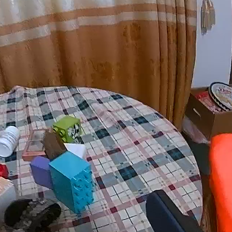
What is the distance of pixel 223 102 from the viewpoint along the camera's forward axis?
1018 millimetres

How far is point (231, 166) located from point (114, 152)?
30.6 centimetres

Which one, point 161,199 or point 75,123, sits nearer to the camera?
point 161,199

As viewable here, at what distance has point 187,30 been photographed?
85.3 centimetres

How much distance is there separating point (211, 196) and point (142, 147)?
10.55 inches

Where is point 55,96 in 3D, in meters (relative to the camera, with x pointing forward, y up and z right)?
(0.520, 0.047, -0.143)

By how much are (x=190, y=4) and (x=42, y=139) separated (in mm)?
793

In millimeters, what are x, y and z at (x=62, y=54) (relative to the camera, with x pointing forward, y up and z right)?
(732, 214, -177)

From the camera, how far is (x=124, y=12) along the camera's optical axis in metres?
0.822

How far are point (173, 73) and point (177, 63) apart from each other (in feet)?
0.152

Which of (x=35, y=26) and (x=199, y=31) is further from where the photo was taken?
(x=199, y=31)

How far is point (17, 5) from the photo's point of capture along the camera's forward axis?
1.932ft

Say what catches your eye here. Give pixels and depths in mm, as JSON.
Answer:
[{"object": "brown block", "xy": [54, 146], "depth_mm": 289}, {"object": "white bottle", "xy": [6, 142], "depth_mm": 327}, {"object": "pink flat case", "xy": [37, 142], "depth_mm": 352}, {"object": "cardboard box", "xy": [221, 108], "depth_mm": 998}, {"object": "purple block", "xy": [41, 169], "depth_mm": 269}, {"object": "teal brick", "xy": [73, 179], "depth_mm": 224}]

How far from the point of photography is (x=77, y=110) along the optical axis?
472 mm

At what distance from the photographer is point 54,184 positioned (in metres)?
0.252

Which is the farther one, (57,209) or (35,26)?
(35,26)

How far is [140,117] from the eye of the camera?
42.5 centimetres

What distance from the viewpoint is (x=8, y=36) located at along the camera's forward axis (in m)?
0.614
